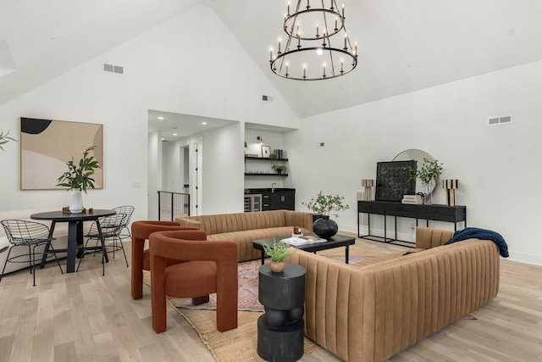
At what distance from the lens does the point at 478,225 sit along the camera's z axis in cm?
538

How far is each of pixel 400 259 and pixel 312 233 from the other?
7.99 feet

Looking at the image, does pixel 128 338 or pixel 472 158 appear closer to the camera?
pixel 128 338

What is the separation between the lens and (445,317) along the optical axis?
2514 mm

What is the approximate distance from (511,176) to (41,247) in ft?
24.2

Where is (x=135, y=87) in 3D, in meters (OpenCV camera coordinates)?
(-2.77, -1.90, 6.32)

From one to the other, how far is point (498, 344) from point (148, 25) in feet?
23.2

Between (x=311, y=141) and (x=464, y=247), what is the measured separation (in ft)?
20.7

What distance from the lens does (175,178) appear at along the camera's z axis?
1190 centimetres

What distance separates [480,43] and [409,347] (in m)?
4.81

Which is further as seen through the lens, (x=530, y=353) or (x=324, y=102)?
(x=324, y=102)

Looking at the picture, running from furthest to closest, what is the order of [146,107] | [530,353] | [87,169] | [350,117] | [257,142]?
[257,142], [350,117], [146,107], [87,169], [530,353]

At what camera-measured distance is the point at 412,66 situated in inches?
229

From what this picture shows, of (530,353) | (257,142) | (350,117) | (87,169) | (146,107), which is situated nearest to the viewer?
(530,353)

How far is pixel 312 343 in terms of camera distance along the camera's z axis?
2.40 metres

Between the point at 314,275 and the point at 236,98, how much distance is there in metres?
6.23

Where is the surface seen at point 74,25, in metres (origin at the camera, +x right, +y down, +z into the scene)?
(-2.46, -1.94, 3.87)

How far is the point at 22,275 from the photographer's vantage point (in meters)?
4.12

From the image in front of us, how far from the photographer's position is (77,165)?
5715 mm

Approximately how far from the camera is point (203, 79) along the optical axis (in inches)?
283

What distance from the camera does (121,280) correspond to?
3.94 meters

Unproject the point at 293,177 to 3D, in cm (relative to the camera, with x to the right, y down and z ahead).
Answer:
(68, -10, 941)
